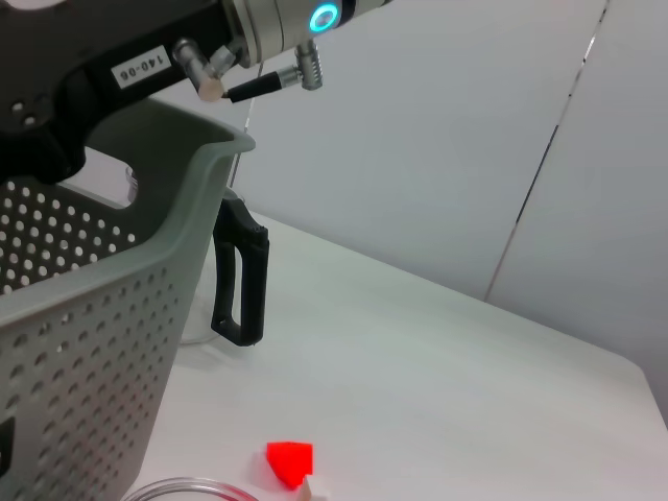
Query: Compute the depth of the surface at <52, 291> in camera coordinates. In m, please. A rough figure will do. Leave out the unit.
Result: 0.18
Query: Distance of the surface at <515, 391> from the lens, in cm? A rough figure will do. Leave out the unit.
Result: 60
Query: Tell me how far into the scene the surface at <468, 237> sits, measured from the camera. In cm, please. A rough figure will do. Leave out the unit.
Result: 86
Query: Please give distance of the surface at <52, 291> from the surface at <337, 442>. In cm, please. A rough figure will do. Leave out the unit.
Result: 30
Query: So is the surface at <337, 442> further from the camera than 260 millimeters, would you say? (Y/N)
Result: Y
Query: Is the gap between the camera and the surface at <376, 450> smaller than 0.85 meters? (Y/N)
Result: Y
